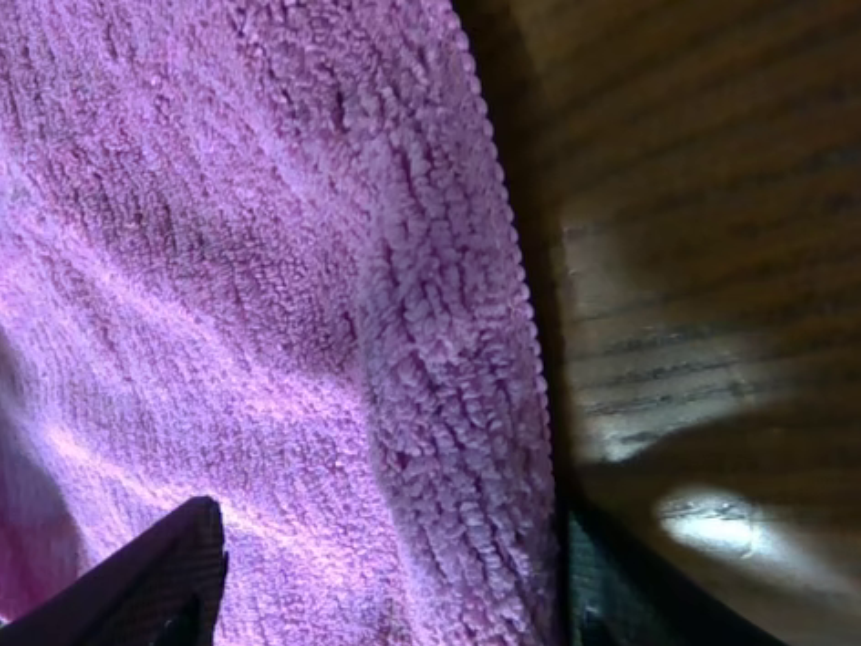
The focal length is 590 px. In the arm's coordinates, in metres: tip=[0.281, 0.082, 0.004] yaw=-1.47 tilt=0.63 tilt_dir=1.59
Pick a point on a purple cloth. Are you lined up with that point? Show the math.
Purple cloth: pixel (188, 179)
Going straight down, the gripper lands at: (397, 534)
Gap right in the picture ≈ -0.061 m
Gap up in the picture ≈ 0.050 m
Picture right, in the arm's axes = (cos(yaw), sin(yaw)) = (cos(-1.47), sin(-1.47)) = (0.101, -0.995)
Picture up, in the arm's axes = (-sin(yaw), cos(yaw)) = (0.995, 0.101)
Move = gap right · picture right + gap up · picture up = -0.061 · (0.101, -0.995) + 0.050 · (0.995, 0.101) = (0.044, 0.066) m
Target = tip + move = (0.281, 0.082) + (0.044, 0.066) = (0.325, 0.148) m
Distance to move = √(0.044² + 0.066²) = 0.079 m
Lined up (within 0.02 m)? 0.079 ≥ 0.02, so no
